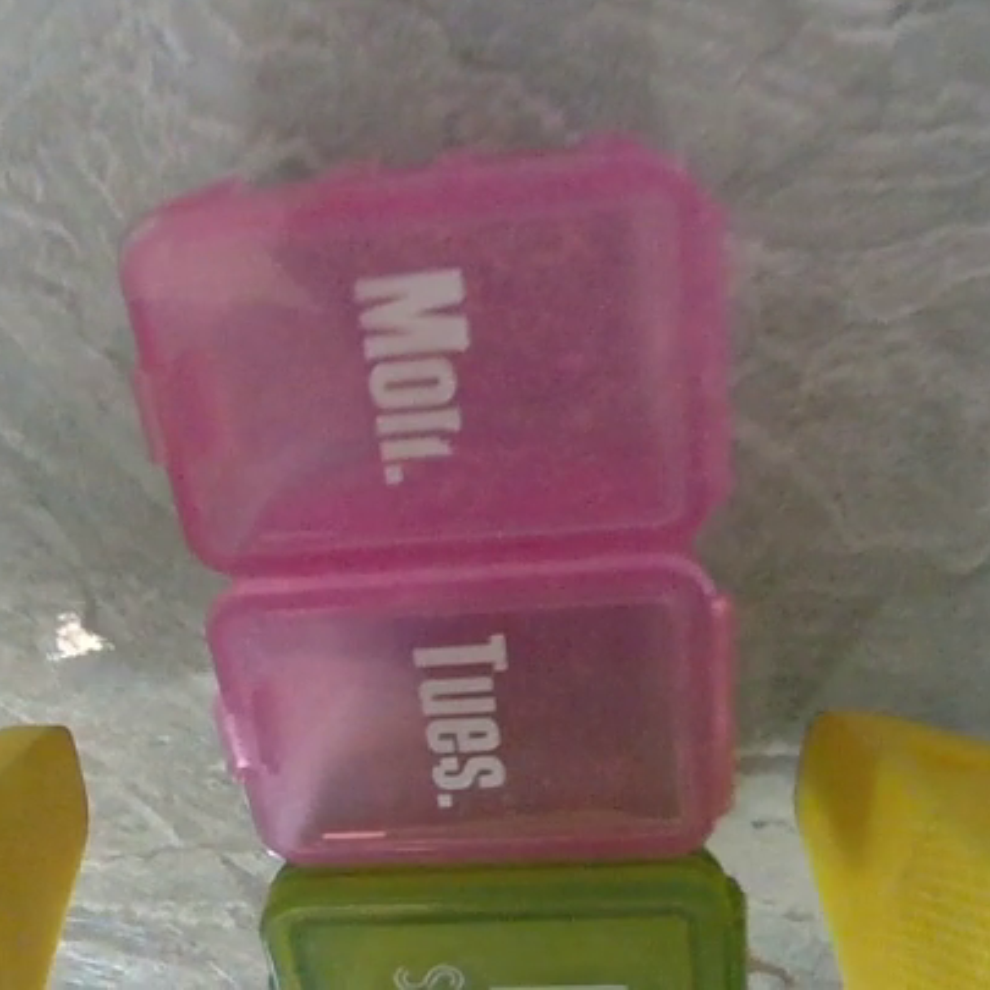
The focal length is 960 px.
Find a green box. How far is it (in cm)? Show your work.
Pixel: (600, 927)
Endpoints: (262, 921), (744, 921)
Size in the image = 744 - 262 = 482 px
Real size: about 4.3 cm
Depth = focal length * real size / size in the image = 960 * 4.3 / 482 = 8.6 cm
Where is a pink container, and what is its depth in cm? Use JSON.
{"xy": [431, 389], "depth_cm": 6.9}
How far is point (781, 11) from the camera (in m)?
0.075
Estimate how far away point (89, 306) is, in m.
0.089
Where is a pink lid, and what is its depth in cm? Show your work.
Pixel: (485, 715)
Endpoints: (224, 734), (729, 700)
Size in the image = sqrt((729 - 224)^2 + (734 - 700)^2) = 506 px
Real size: about 4.3 cm
Depth = focal length * real size / size in the image = 960 * 4.3 / 506 = 8.2 cm
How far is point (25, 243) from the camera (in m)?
0.087
